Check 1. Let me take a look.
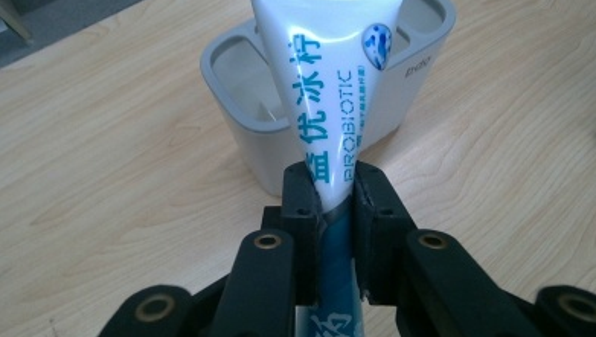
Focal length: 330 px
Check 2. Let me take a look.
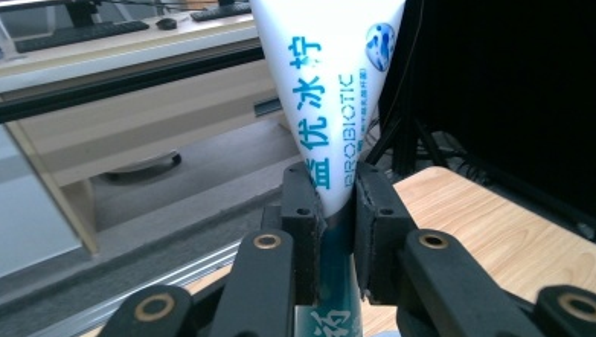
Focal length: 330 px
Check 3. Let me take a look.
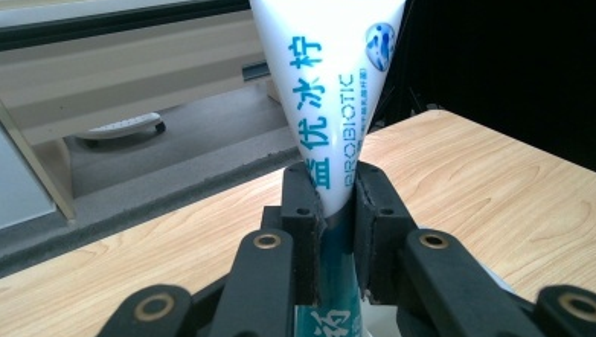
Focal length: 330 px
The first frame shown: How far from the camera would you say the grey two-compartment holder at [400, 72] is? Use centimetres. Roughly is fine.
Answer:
19 centimetres
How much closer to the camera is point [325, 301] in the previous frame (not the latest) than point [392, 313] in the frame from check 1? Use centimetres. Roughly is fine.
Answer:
14 centimetres
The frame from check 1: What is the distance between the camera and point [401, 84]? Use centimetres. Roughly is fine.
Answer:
21 centimetres
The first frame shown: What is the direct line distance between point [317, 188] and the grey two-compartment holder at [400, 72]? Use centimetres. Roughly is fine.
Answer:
13 centimetres
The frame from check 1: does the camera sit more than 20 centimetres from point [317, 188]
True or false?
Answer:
false
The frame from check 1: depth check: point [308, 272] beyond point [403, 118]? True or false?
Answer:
false
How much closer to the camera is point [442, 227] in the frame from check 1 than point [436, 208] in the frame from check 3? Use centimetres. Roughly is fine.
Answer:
9 centimetres
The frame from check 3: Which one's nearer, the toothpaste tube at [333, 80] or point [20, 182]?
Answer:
the toothpaste tube at [333, 80]
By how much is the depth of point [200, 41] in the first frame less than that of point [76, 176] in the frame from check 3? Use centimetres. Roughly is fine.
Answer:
115 centimetres
